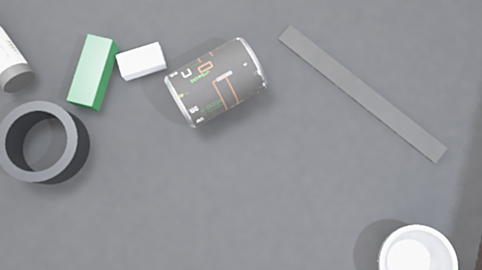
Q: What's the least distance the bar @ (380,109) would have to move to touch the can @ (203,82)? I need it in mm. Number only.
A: 50
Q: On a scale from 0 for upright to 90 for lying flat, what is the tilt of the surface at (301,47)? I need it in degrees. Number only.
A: 90
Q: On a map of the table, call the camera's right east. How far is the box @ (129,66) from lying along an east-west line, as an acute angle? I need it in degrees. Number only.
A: 18
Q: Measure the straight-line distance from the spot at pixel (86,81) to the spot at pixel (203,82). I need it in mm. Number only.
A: 161
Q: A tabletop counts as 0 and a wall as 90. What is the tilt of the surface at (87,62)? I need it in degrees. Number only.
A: 0
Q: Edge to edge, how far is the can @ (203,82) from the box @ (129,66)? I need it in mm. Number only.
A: 26
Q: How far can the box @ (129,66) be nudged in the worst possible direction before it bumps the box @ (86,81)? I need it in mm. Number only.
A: 7
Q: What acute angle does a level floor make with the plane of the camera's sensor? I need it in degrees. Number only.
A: 10
